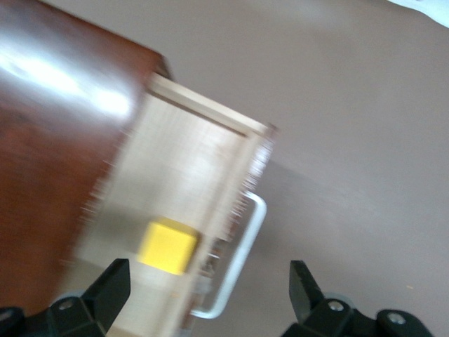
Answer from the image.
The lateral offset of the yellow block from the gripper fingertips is 6 centimeters left.
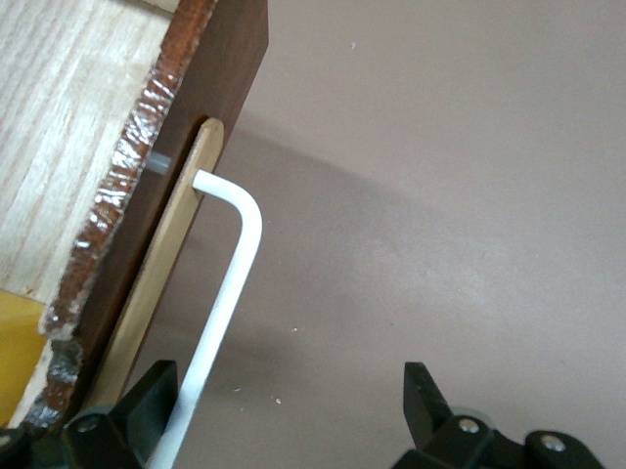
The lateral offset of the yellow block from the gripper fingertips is 11 centimeters left.
